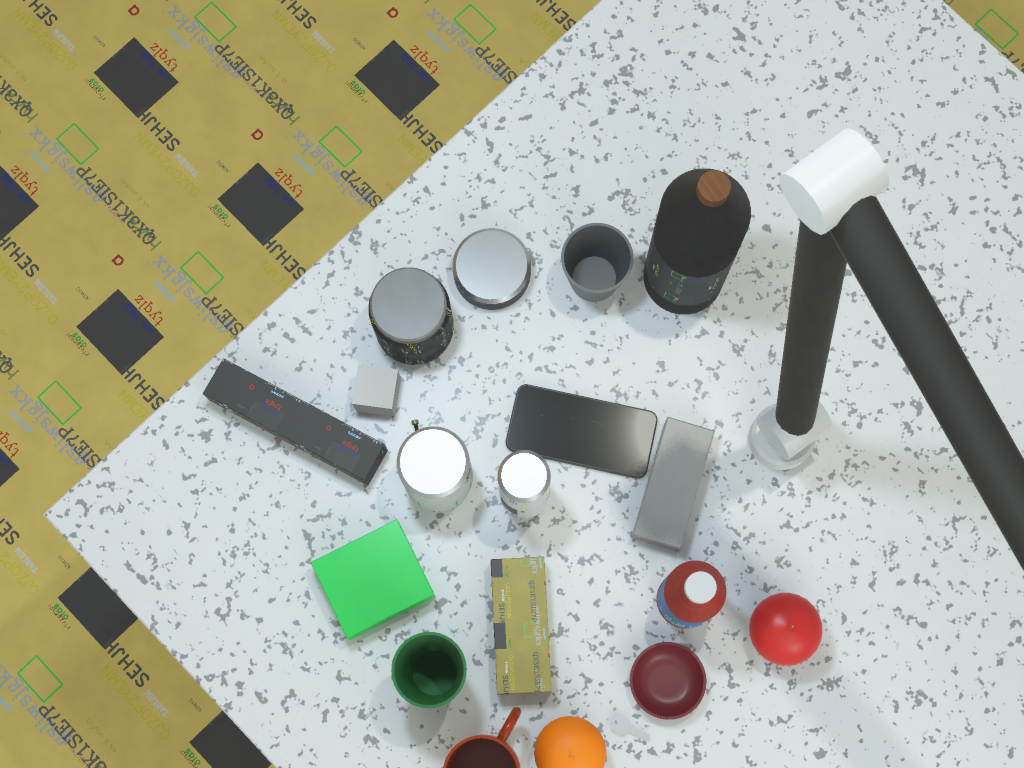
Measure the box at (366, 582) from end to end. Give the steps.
Real size ~ 10.0 cm
Edges: (329, 601), (416, 558)
Apparent size = sqrt((416 - 329)**2 + (601 - 558)**2) = 97 px
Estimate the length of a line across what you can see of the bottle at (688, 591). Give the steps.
Real size ~ 5.9 cm
Edges: (670, 573), (713, 616)
Apparent size = sqrt((713 - 670)**2 + (616 - 573)**2) = 61 px
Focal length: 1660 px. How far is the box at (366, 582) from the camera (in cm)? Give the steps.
Depth = focal length * real size / apparent size = 1660 * 10.0 / 97 = 171.1 cm
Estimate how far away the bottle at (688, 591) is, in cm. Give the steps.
Depth = focal length * real size / apparent size = 1660 * 5.9 / 61 = 160.6 cm
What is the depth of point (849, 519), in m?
1.765
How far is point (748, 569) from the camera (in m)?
1.755
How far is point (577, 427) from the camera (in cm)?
177.9
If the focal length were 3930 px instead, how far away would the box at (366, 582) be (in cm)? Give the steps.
Depth = focal length * real size / apparent size = 3930 * 10.0 / 97 = 405.2 cm
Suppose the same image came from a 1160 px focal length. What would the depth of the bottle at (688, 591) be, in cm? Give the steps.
Depth = focal length * real size / apparent size = 1160 * 5.9 / 61 = 112.2 cm
